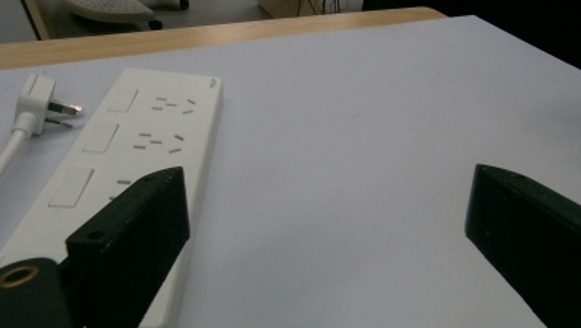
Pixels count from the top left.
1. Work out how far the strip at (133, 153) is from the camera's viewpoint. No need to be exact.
22 centimeters
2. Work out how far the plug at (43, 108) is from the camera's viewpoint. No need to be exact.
23 centimeters
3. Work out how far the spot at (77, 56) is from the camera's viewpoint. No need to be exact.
36 centimeters
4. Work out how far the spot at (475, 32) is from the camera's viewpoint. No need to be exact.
55 centimeters
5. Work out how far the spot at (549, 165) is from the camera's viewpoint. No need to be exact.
31 centimeters
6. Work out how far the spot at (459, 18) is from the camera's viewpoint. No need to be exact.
58 centimeters
